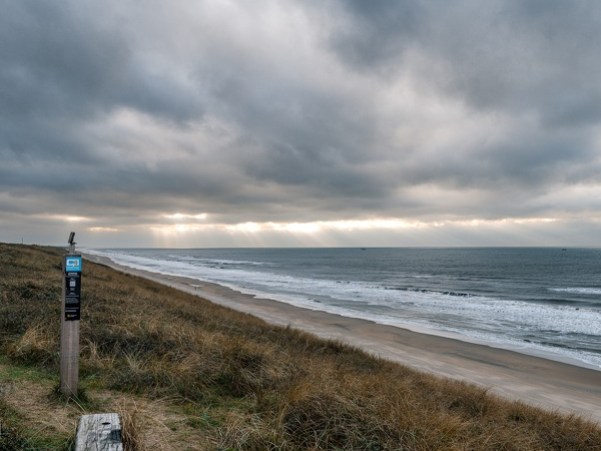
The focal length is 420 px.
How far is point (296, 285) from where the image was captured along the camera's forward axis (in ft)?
176

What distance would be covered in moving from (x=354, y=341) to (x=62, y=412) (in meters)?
16.9

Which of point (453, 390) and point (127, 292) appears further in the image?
point (127, 292)

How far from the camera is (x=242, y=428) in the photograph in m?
5.18

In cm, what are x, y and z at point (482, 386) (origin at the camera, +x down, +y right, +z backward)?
(545, 615, -1407)

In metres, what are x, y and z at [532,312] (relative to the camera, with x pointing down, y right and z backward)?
(6.72, 17.92, -32.06)

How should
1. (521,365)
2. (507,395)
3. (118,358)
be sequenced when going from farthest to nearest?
(521,365)
(507,395)
(118,358)

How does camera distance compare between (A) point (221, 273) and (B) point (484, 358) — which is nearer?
(B) point (484, 358)

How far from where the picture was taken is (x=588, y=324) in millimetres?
26985

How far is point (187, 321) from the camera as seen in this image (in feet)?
42.3

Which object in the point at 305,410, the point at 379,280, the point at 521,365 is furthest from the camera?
the point at 379,280

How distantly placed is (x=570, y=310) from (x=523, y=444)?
106 feet

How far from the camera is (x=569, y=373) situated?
16480 millimetres

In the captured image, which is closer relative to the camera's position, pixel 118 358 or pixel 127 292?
pixel 118 358

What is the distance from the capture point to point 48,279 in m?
18.3

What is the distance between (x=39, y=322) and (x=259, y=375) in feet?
16.6

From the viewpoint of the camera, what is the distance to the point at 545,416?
9121 mm

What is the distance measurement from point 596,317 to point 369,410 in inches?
1236

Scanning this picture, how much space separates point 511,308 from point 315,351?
87.5 feet

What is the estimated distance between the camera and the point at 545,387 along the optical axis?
14.7 metres

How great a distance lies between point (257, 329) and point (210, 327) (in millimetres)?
2338

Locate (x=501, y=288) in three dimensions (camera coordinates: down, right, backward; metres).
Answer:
(7.65, 24.41, -50.51)

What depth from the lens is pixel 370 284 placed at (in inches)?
2203
